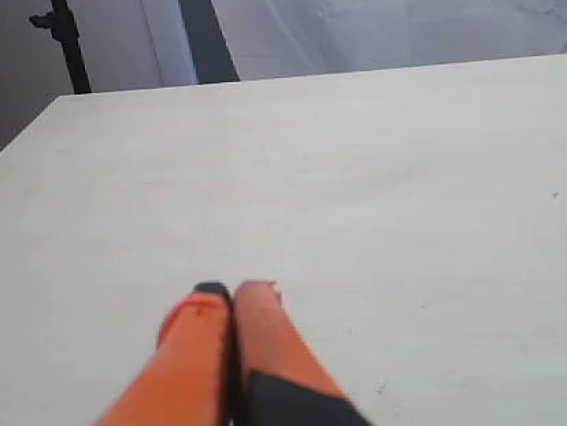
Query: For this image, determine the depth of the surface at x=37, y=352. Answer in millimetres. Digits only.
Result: 411
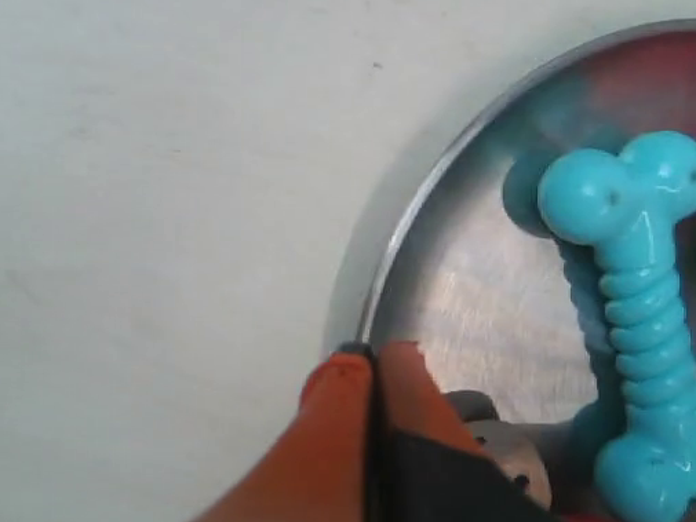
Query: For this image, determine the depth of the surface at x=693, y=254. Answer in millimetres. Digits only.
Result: 240
